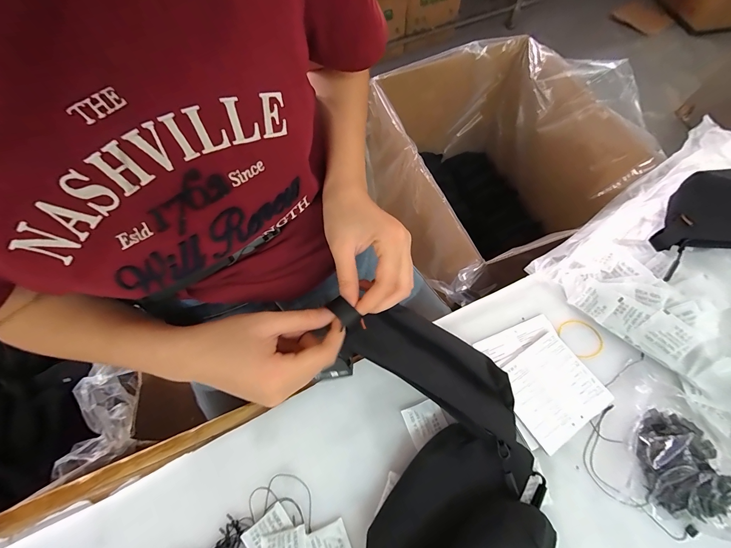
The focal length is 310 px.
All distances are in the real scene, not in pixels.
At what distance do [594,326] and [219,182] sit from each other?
1.406 feet

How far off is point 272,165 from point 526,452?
35.4 centimetres

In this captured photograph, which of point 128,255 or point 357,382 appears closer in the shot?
point 128,255

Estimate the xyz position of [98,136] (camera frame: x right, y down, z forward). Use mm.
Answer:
(-153, -79, 179)

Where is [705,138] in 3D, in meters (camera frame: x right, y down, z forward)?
(0.508, -0.203, 0.468)

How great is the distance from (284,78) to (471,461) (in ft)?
1.179

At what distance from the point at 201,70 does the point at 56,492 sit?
443 millimetres

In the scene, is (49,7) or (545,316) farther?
(545,316)

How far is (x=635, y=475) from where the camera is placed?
1.033 feet

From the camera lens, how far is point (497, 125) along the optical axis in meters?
1.094

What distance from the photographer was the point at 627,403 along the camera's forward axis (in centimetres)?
34.0

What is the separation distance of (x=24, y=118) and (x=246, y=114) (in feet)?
0.355

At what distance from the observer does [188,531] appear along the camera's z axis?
308 millimetres

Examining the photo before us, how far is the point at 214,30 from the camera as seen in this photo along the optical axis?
6.80 inches

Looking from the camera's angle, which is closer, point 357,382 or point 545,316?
point 357,382

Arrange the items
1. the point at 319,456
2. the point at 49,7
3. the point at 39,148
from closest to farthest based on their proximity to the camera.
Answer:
the point at 49,7
the point at 39,148
the point at 319,456

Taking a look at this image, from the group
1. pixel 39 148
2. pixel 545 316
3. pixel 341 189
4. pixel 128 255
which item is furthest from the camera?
pixel 545 316

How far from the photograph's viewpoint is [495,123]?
3.608ft

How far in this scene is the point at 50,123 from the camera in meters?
0.165

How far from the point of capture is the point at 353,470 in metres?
0.321

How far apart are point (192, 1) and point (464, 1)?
2.456 metres

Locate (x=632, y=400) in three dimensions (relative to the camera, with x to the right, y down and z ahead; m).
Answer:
(0.290, 0.138, 0.340)

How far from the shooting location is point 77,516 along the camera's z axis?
1.039 feet
